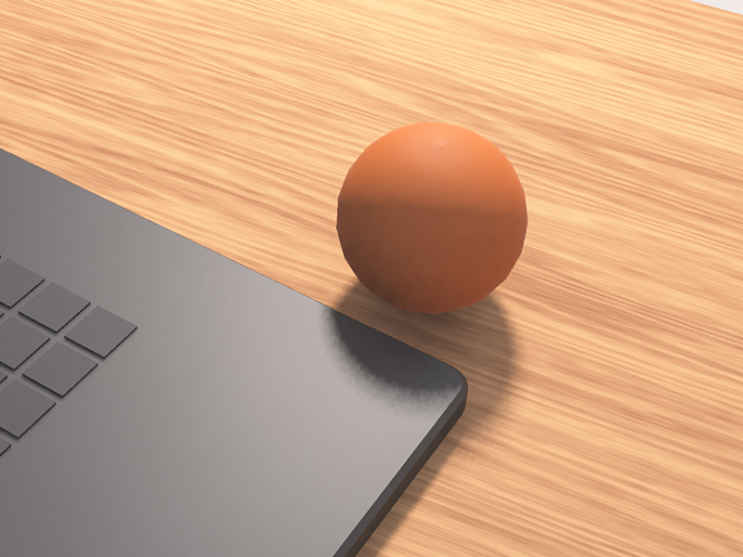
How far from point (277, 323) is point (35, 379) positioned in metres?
0.076

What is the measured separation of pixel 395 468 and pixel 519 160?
0.554 feet

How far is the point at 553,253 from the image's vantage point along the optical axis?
0.467m

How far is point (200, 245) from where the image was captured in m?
0.442

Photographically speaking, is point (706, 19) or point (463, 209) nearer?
point (463, 209)

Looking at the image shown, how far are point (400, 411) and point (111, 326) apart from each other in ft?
0.313

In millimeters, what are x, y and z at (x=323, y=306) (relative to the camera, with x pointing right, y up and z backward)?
(-15, -9, -425)

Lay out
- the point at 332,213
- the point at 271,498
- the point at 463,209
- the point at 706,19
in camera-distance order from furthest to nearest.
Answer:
the point at 706,19 → the point at 332,213 → the point at 463,209 → the point at 271,498

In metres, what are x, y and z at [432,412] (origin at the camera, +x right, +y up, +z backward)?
(0.018, -0.040, -0.395)

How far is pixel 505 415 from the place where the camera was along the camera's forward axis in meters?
0.412

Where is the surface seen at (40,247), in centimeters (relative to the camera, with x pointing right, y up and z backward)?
(-11.0, 1.0, -43.7)

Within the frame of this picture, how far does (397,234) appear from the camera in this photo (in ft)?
1.317

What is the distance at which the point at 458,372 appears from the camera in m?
0.407

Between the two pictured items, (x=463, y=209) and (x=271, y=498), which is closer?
(x=271, y=498)

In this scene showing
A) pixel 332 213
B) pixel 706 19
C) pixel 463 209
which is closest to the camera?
pixel 463 209

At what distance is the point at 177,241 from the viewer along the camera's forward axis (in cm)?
44.3

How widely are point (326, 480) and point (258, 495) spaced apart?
20 mm

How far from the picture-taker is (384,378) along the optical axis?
1.325ft

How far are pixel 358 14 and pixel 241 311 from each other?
0.656 feet

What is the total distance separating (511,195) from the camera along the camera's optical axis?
41.1 centimetres

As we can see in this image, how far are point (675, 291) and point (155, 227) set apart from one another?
18.1 centimetres

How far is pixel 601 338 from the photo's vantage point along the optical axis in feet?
1.438

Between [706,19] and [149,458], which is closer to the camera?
[149,458]
